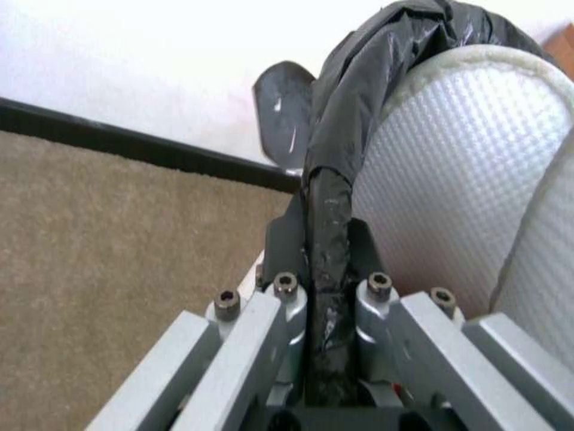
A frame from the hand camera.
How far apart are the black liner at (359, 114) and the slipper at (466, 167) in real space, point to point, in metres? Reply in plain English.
The Euclidean distance from the black liner at (359, 114) to the slipper at (466, 167) measures 0.068m.
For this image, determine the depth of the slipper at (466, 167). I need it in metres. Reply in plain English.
In this image, the depth of the slipper at (466, 167) is roughly 0.143m.
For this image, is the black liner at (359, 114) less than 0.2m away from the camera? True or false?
True.
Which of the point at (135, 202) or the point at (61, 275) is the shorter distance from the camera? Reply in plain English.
Between the point at (135, 202) and the point at (61, 275), the one more in the foreground is the point at (61, 275).
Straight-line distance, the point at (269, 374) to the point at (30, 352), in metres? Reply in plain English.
As the crow flies, the point at (269, 374) to the point at (30, 352) is 0.457m.
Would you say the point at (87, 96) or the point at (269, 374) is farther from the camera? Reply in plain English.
Of the point at (87, 96) and the point at (269, 374), the one with the larger depth is the point at (87, 96).
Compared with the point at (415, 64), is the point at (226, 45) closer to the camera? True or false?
False.
